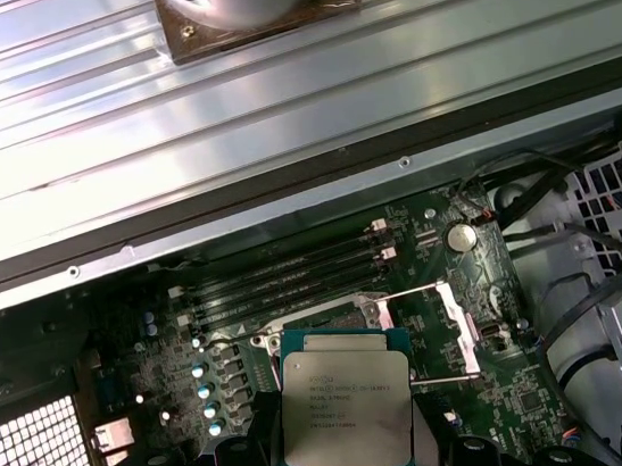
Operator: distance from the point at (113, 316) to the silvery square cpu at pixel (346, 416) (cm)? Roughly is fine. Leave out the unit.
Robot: 23
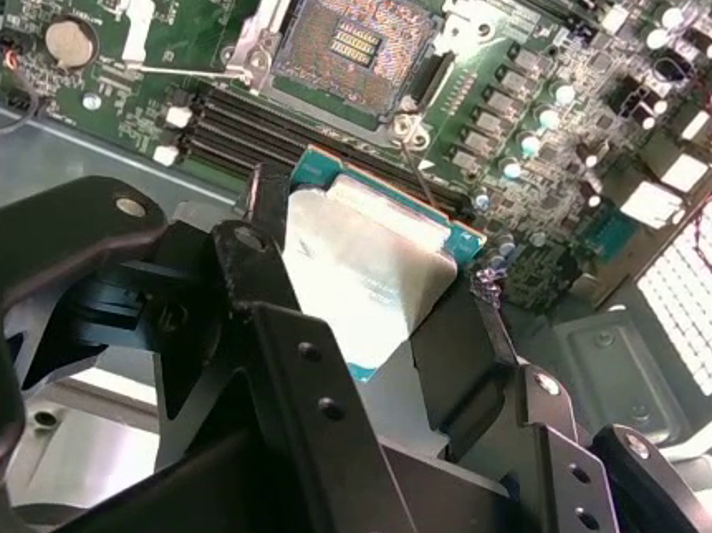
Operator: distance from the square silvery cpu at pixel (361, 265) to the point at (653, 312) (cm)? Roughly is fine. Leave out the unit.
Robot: 20
